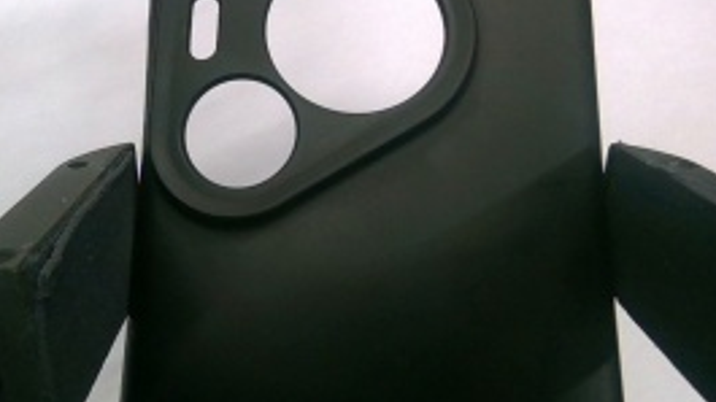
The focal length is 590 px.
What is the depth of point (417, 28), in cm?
21.1
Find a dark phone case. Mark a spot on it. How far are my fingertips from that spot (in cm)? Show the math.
Where the fingertips would meet: at (360, 180), depth ≈ 11.2 cm
Dark phone case: at (374, 352), depth ≈ 8.6 cm
Ahead = object depth - fingertip depth = 8.6 - 11.2 = -2.6 cm
Right of the fingertips ≈ 0.0 cm
Down from the fingertips ≈ 2.5 cm
Distance = √(ahead² + right² + down²) = √((-2.6)² + 0.0² + 2.5²) = 3.6 cm
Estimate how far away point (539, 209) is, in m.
0.089
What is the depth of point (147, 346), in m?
0.088
